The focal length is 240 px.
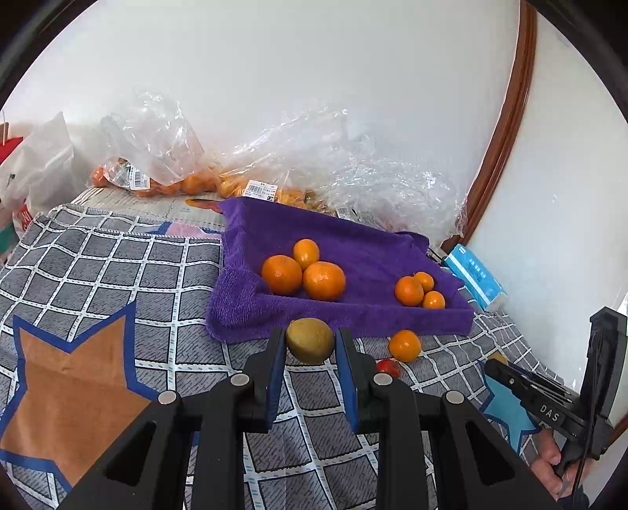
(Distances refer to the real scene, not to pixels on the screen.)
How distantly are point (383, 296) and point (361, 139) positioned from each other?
1.222 ft

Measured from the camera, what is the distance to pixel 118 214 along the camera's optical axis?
0.24m

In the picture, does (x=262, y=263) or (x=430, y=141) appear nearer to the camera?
(x=262, y=263)

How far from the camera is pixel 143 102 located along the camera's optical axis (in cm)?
19.2

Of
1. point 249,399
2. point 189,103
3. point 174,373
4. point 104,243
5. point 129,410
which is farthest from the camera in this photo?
point 189,103

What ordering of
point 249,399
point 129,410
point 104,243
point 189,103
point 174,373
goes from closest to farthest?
point 249,399 < point 129,410 < point 174,373 < point 104,243 < point 189,103

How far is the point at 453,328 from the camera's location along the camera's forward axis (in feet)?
0.93

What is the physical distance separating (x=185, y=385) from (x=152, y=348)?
3.6cm

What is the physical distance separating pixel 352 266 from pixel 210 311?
221 mm

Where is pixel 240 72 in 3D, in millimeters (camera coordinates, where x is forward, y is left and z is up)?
(331, 133, 386)

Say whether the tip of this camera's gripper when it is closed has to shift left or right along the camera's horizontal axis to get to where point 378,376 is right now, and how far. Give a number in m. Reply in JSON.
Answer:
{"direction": "right", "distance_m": 0.025}

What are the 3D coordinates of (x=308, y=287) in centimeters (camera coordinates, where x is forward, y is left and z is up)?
(23.5, 0.1, -1.4)

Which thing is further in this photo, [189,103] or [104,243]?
[189,103]

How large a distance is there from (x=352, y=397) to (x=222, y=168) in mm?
423

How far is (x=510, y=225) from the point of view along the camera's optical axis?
1.752 ft

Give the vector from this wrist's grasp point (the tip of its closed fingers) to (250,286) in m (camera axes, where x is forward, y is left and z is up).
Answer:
(0.042, 0.043, 0.025)

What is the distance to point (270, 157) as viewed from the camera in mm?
391

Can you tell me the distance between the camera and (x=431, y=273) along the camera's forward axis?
383 mm

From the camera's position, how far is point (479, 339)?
300 mm

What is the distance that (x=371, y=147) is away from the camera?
46.8 cm

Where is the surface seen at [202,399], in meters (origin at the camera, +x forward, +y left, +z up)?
(0.072, 0.039, -0.045)

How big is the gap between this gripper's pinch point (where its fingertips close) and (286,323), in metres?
0.06

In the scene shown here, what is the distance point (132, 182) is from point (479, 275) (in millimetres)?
646

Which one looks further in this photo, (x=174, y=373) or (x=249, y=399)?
(x=174, y=373)

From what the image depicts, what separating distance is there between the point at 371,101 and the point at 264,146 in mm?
272

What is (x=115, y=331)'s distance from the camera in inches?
5.17

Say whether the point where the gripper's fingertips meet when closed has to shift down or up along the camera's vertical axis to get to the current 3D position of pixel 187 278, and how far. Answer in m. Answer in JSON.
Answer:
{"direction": "up", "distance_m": 0.029}
